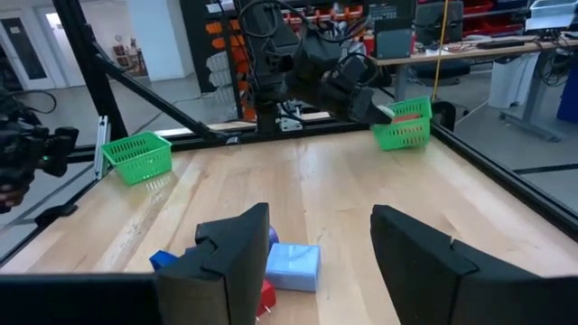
How far from the camera would you say the point at (544, 19) is (metres)? No need to be exact.

2.1

The point at (523, 119) or the point at (345, 283): which one is farther away from the camera?

point at (523, 119)

delta depth the point at (400, 31) vs the point at (498, 283) (metres)? No need to be exact.

2.0

For this photo, is the point at (465, 70) or the point at (354, 260) closer to the camera?

point at (354, 260)

How long would a straight line from the point at (544, 19) to the point at (465, 70) be (metres)? No need to be exact.

0.7

